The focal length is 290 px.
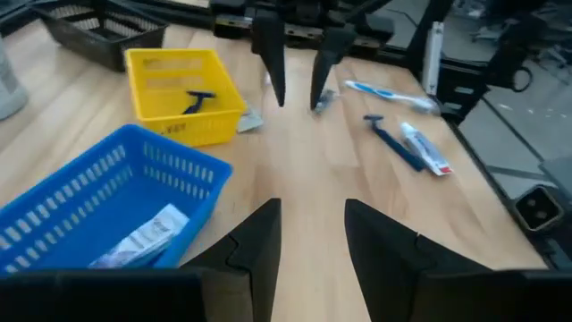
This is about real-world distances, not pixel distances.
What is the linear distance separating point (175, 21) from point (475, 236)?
631mm

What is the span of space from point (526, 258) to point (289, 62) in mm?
471

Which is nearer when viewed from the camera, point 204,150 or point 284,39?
point 284,39

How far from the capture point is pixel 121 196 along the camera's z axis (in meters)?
0.275

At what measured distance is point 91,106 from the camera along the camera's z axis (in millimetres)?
360

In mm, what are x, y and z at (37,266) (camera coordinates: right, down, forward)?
(-188, 77, 214)

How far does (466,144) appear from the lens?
0.481 m

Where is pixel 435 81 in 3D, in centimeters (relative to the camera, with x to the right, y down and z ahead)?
(30.5, -16.9, 59.5)

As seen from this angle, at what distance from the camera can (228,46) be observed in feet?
1.832

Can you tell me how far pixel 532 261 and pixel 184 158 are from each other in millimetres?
397

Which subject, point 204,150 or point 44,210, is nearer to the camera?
point 44,210

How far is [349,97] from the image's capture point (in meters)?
0.512

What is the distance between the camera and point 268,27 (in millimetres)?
263

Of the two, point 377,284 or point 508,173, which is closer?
point 377,284

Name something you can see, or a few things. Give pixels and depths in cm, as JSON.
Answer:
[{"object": "dark razor", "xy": [198, 99], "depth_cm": 39.3}]

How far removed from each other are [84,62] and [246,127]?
0.889ft

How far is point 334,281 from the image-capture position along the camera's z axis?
262mm

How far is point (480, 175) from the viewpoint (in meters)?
0.426
